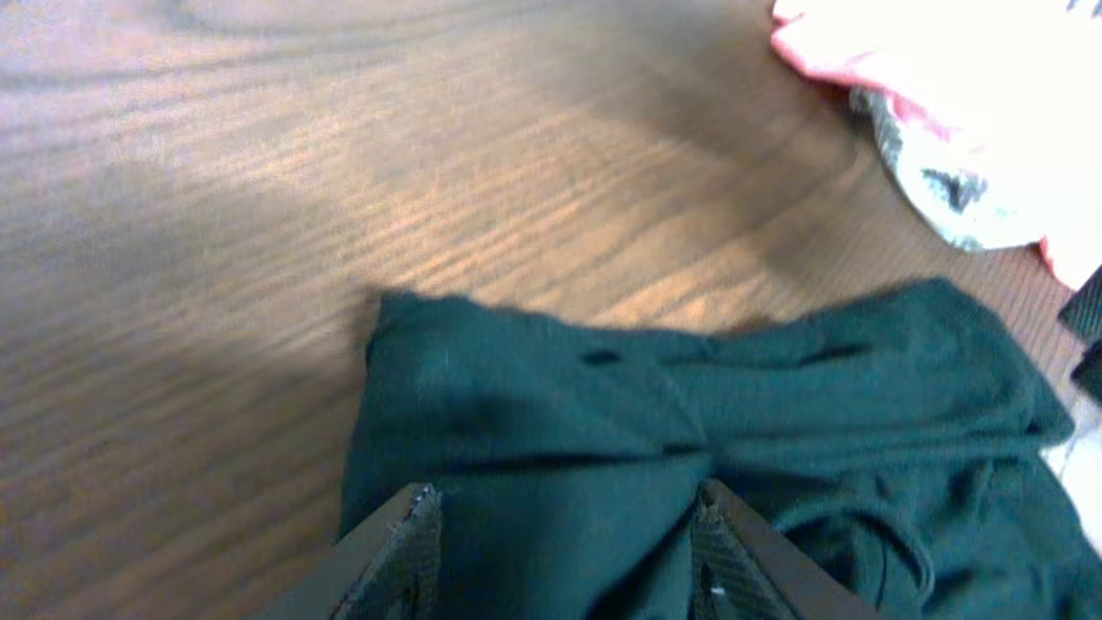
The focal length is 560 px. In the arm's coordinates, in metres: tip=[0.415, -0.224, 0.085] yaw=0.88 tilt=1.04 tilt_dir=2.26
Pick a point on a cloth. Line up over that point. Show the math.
Cloth: pixel (870, 415)
Spot straight below the gripper: (467, 564)
Gap right in the picture ≈ 0.170 m
Gap up in the picture ≈ 0.066 m
Picture right, in the arm's axes = (cos(yaw), sin(yaw)) = (cos(0.88), sin(0.88)) = (0.637, 0.771)
Picture up, in the arm's axes = (-sin(yaw), cos(yaw)) = (-0.771, 0.637)
Move = gap right × picture right + gap up × picture up = 0.170 × (0.637, 0.771) + 0.066 × (-0.771, 0.637) = (0.057, 0.173) m
Goal = tip + move = (0.415, -0.224) + (0.057, 0.173) = (0.472, -0.051) m
Length of the move = √(0.057² + 0.173²) = 0.182 m
Lined up already (within 0.02 m)? 0.182 ≥ 0.02, so no
